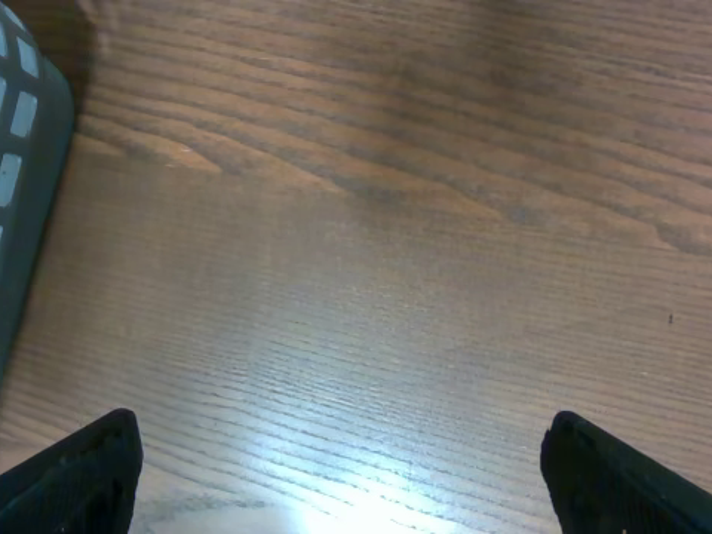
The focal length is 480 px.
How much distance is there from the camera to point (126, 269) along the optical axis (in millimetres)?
284

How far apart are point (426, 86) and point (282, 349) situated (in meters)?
0.17

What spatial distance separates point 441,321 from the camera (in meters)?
0.27

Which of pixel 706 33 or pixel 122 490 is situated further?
pixel 706 33

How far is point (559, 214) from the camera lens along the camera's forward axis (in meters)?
0.27

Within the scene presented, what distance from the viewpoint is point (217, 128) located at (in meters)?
0.28

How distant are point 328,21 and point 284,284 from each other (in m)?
0.15

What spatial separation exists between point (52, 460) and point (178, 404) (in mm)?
225

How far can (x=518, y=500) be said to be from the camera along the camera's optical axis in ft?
0.88

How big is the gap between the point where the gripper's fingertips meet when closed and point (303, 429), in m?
0.19

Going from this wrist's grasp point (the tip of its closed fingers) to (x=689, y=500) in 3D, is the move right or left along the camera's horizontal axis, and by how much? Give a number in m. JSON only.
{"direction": "right", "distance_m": 0.047}

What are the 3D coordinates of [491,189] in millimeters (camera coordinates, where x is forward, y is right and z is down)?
(268, 74, -43)

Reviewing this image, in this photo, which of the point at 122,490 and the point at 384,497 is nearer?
the point at 122,490

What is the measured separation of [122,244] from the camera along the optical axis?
28.4 centimetres

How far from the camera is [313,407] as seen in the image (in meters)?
0.28

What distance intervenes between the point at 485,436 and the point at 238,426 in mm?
141

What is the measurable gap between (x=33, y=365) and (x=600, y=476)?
1.049ft

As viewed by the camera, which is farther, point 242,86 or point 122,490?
point 242,86

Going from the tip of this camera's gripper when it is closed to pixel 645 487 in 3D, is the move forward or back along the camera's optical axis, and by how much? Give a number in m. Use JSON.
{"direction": "back", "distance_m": 0.028}

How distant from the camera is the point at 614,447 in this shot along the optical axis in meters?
0.08

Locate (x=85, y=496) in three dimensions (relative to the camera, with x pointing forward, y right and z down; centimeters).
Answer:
(7.8, -4.5, 3.8)

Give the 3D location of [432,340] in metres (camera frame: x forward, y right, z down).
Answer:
(0.271, 0.042, 0.041)

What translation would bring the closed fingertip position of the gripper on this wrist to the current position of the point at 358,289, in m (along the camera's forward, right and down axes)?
(0.179, 0.005, -0.021)

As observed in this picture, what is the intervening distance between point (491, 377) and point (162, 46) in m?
0.27

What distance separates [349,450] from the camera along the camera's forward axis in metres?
0.27
